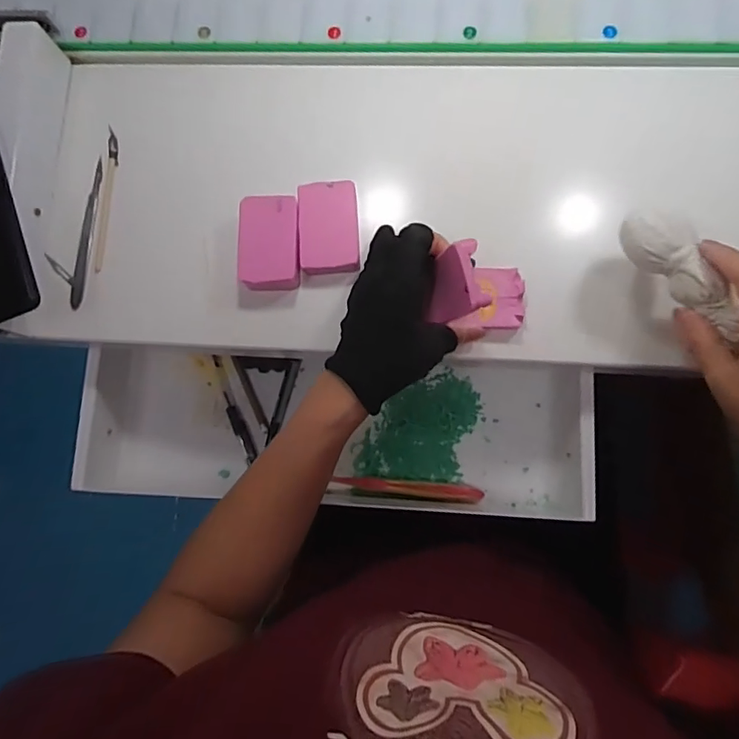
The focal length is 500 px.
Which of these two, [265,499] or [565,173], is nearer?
[265,499]

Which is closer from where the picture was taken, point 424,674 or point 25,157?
point 424,674

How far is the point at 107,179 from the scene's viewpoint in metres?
0.43

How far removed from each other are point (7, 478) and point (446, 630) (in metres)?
1.57

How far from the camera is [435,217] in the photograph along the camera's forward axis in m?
0.74

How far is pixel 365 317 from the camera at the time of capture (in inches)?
14.19

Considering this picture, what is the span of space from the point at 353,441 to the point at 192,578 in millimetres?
207

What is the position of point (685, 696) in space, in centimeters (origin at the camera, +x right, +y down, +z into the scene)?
(36.2, 37.5, 57.1)

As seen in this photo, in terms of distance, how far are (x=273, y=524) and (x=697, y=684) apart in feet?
1.80

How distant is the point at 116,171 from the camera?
0.43 m

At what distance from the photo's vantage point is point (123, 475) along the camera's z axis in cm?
49.0

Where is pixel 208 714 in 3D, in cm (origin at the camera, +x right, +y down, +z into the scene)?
(-20.7, 44.4, 64.1)

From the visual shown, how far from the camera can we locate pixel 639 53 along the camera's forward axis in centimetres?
42.0

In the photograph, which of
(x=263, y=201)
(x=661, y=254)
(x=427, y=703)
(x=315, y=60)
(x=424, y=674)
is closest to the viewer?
(x=427, y=703)

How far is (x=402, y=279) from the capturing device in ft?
1.14

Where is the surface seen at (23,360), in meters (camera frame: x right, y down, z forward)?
(-0.949, -0.023, 1.366)

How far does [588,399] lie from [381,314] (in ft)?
0.66

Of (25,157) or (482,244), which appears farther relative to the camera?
(482,244)

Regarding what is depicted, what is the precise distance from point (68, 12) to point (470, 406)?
0.52 meters

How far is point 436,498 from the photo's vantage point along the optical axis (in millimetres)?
479

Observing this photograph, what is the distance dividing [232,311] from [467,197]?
1.528ft

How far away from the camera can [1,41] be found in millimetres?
409

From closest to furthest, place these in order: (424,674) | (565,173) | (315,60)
(424,674) < (315,60) < (565,173)
